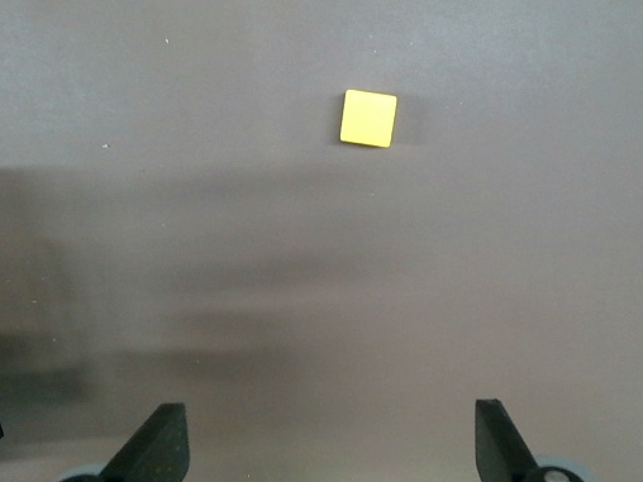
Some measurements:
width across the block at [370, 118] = 52 millimeters
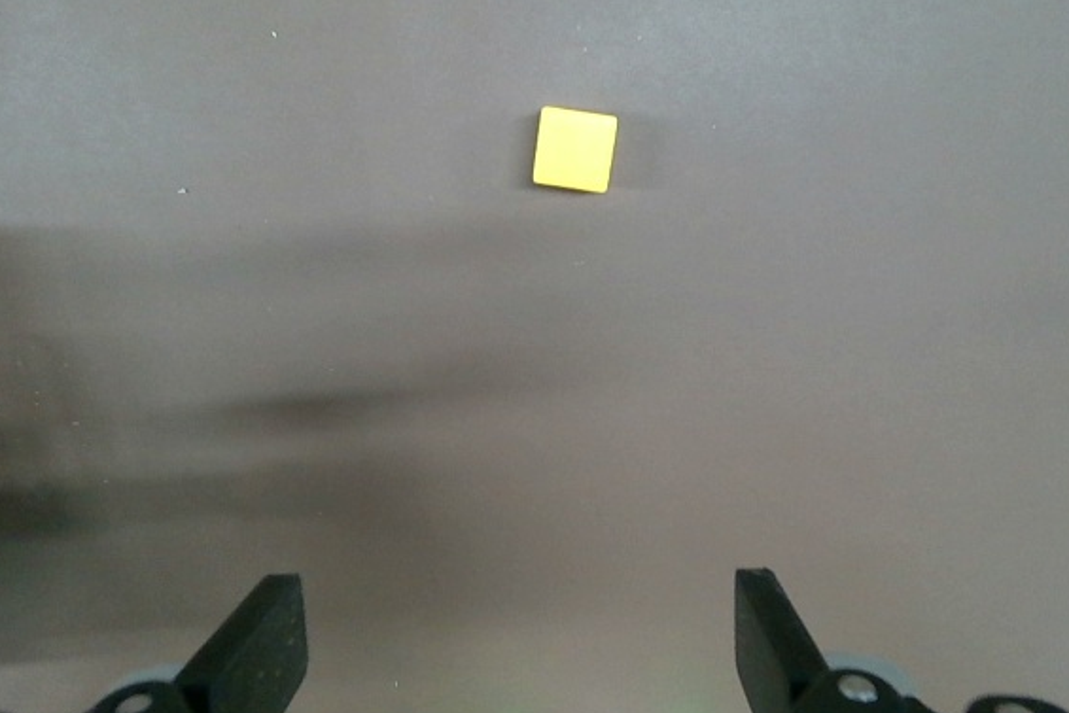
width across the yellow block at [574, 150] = 52 millimeters
